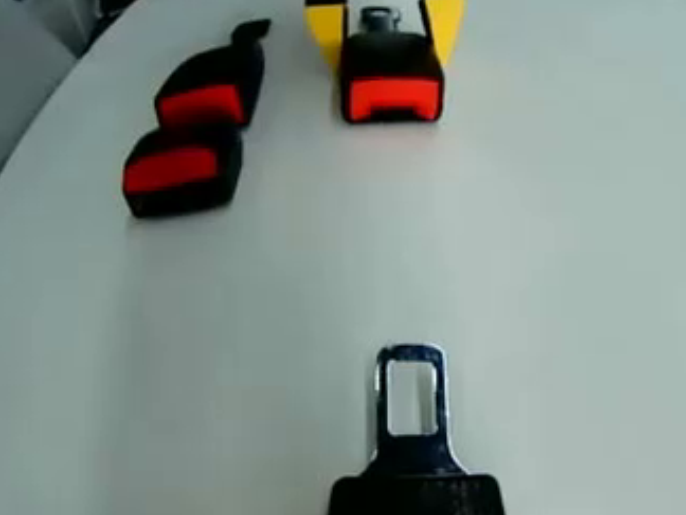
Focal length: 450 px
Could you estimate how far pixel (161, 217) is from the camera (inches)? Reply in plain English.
Looking through the camera, pixel (161, 217) is about 8.0 in away.
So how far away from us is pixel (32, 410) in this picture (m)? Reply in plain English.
The distance from the camera to pixel (32, 410) is 0.152 m.
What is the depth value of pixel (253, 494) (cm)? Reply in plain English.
The depth of pixel (253, 494) is 12.7 cm.
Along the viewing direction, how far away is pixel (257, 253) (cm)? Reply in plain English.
Pixel (257, 253) has a depth from the camera of 18.4 cm.
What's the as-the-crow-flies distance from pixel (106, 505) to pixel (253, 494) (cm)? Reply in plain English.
Between pixel (106, 505) and pixel (253, 494), the distance is 5.9 cm.
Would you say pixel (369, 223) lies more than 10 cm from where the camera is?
Yes.
